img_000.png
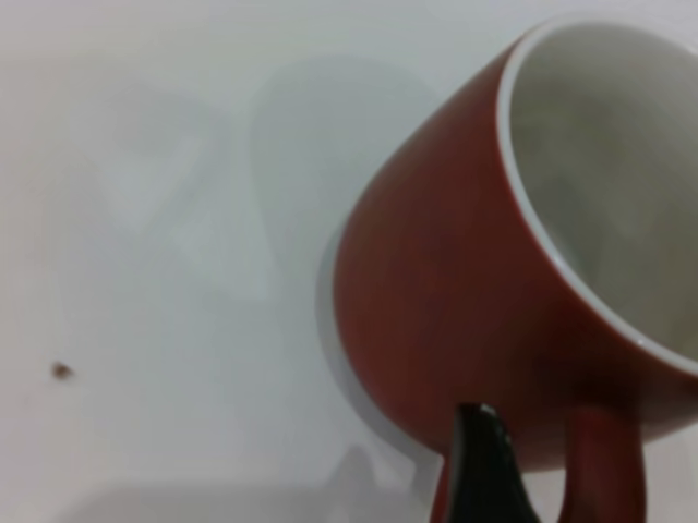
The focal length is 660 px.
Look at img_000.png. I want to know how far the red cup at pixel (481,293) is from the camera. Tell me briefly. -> Looks like 0.128m.
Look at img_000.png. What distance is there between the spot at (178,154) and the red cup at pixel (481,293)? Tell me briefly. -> Around 0.114m.
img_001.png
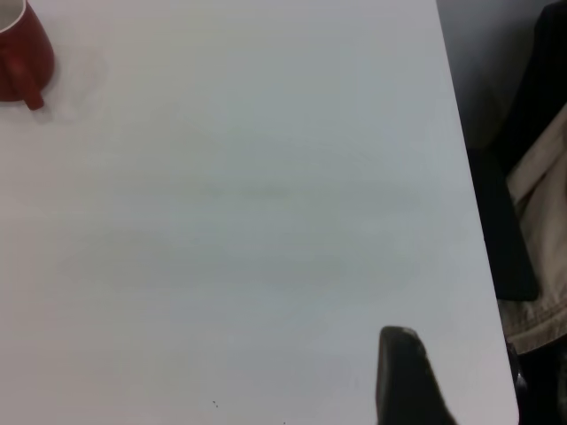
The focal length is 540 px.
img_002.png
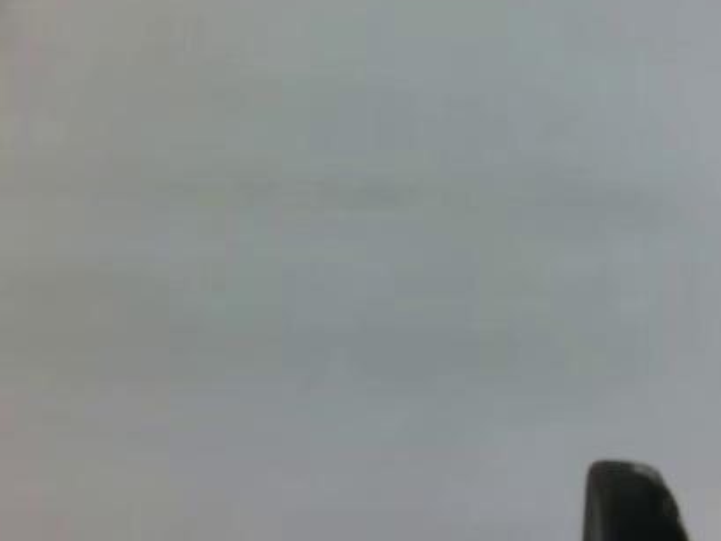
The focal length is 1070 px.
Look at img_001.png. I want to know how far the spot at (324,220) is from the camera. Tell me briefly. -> Maybe 0.533m.
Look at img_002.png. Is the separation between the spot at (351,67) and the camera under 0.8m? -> yes
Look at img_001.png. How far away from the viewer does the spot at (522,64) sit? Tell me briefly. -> Close to 0.987m.
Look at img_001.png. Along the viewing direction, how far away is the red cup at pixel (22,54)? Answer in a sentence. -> It's 0.530m away.
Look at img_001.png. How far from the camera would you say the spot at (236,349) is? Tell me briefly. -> Depth: 0.463m.
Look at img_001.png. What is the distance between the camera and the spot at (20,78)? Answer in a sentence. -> The depth is 0.526m.
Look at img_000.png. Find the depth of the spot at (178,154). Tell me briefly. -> About 0.203m from the camera.
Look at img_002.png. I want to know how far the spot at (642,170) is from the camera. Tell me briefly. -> 0.558m or so.
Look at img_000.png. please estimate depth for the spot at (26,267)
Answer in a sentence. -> I'd estimate 0.174m.
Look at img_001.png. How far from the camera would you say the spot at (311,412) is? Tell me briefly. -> Approximately 0.441m.
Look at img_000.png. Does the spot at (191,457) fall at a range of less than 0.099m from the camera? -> no
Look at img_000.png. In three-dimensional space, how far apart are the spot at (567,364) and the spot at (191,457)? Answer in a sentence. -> I'd say 0.097m.
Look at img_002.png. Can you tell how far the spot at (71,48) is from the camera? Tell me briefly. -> 0.580m.
